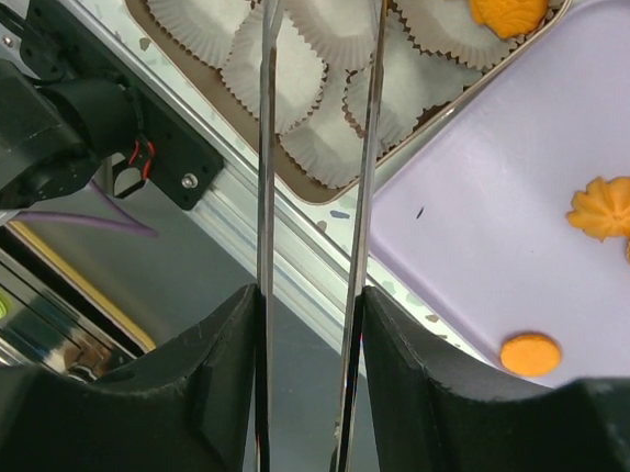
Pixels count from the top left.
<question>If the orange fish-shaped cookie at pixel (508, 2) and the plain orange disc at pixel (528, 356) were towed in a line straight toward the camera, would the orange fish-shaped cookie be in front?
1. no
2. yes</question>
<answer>2</answer>
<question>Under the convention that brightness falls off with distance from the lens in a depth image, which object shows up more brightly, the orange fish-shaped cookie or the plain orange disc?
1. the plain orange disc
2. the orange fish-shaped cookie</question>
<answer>2</answer>
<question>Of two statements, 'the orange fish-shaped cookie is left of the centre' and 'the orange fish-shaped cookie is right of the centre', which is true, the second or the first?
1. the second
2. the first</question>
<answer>1</answer>
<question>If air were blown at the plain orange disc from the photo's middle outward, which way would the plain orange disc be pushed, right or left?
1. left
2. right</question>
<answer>2</answer>
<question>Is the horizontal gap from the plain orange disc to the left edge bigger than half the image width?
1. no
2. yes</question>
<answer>2</answer>
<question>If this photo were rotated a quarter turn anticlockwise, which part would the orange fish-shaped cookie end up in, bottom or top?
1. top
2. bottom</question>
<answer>1</answer>
